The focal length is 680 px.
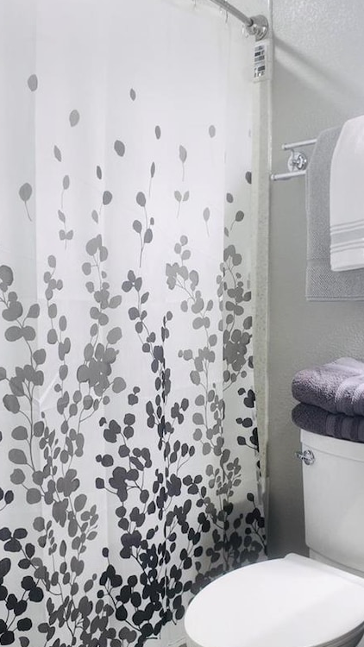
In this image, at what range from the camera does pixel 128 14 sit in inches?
69.0

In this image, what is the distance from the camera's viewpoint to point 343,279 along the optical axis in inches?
72.4

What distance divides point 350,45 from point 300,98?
0.20 m

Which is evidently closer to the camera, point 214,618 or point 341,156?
point 214,618

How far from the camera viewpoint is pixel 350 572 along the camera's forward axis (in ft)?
5.71

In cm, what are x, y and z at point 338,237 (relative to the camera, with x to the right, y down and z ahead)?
(40, -22, 179)

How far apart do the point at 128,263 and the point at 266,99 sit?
80cm

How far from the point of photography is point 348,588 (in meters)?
1.60

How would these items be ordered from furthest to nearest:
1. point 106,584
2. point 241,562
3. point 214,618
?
point 241,562, point 106,584, point 214,618

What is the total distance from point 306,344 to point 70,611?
1039 millimetres

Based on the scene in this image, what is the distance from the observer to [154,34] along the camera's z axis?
182 centimetres

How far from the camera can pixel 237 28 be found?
212 cm

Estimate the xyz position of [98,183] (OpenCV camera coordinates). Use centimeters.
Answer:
(-20, -34, 167)

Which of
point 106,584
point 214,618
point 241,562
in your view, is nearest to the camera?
point 214,618

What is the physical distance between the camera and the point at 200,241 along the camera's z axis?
195 centimetres

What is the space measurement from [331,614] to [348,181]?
1.06 metres

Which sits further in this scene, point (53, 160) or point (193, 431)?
point (193, 431)

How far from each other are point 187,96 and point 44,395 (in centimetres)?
91

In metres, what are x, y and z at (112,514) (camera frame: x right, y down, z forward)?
(-0.18, 0.50, 1.74)

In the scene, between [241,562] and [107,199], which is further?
[241,562]

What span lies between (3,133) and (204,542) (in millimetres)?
1274

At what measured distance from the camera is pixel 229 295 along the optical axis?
6.85 feet

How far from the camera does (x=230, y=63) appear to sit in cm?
208
